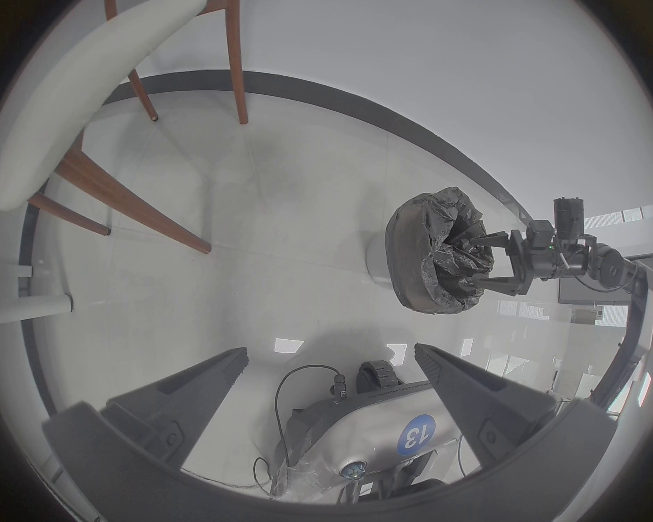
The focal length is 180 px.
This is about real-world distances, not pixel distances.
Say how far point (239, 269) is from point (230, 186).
They're about 22.1 centimetres apart.
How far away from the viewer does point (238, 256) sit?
The depth is 41.7 centimetres.
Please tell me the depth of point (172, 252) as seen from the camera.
37.3 centimetres.
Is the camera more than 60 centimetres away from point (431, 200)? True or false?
False
